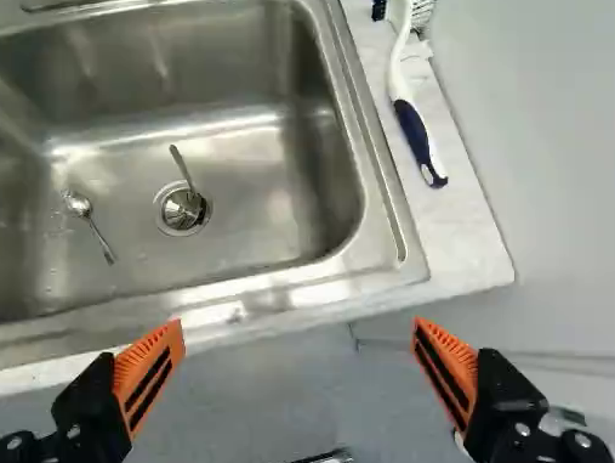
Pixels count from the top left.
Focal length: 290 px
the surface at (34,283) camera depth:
419mm.
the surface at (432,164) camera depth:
334mm.
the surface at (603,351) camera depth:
234mm.
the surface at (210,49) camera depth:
472mm.
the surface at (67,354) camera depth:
260mm.
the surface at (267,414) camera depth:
954mm.
